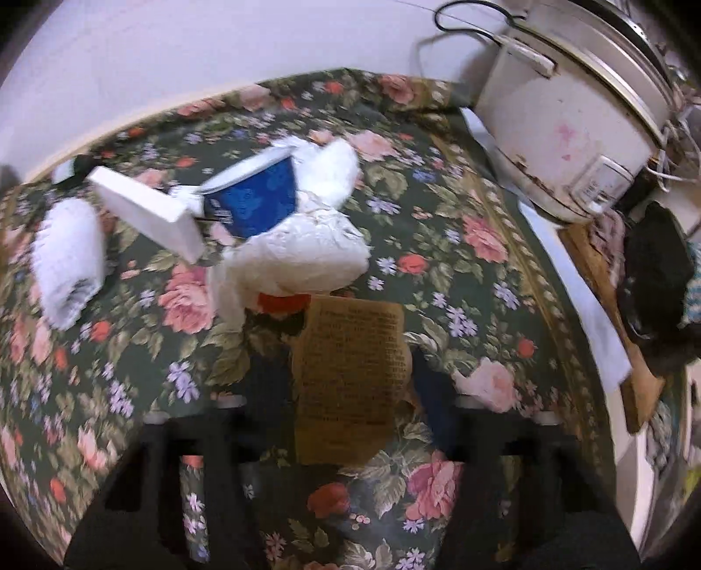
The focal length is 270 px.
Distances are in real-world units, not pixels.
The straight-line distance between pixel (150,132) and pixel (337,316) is 31.9 cm.
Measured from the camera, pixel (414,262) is 20.9 cm away.
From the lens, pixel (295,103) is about 27.2 cm away.
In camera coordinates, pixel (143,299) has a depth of 15.7 cm.
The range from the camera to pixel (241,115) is 25.7 cm.
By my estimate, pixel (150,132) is 21.4 cm from the camera.
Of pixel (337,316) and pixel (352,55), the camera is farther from pixel (352,55).
